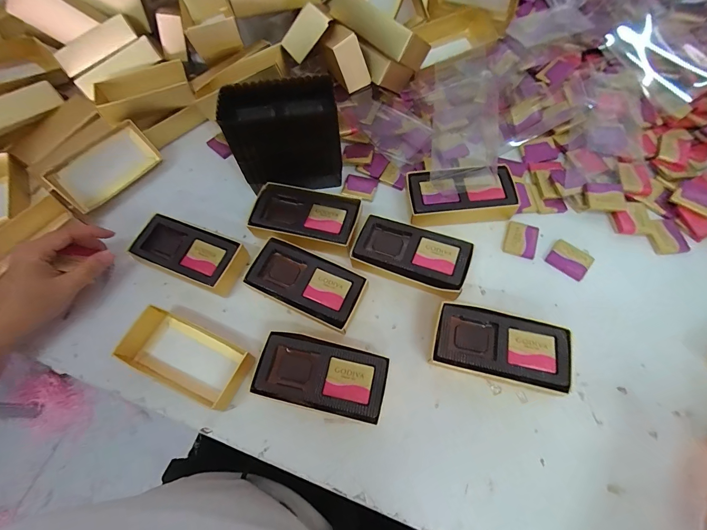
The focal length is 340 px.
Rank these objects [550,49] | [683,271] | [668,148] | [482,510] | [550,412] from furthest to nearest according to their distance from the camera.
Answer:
[550,49]
[668,148]
[683,271]
[550,412]
[482,510]

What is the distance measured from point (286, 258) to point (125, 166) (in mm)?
273

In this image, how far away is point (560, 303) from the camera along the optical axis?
13.48 inches

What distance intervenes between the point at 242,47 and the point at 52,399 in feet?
3.890

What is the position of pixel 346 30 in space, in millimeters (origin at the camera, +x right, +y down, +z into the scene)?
(-8, -265, 380)

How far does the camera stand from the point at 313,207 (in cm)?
36.9

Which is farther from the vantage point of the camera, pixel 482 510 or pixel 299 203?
pixel 299 203

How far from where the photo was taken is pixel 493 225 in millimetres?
381

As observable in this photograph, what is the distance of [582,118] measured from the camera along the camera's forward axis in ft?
1.353

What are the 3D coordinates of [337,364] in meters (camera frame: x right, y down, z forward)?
(-0.014, 0.088, 0.296)

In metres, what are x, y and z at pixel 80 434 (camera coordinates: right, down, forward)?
(-0.804, 0.501, 0.989)

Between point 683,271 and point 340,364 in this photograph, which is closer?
point 340,364

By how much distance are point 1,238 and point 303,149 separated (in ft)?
1.202

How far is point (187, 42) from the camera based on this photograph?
1.468 feet

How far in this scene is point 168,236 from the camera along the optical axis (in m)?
0.365

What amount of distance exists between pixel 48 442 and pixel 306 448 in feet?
3.757

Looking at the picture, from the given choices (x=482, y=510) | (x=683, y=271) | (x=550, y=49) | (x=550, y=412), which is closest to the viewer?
(x=482, y=510)

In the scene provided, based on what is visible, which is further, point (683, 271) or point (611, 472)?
point (683, 271)

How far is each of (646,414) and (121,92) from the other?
702 mm

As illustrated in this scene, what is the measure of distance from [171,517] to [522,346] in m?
0.317

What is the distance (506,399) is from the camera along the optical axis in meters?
0.305

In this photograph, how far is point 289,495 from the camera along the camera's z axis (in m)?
0.375

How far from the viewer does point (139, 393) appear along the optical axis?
0.320 metres
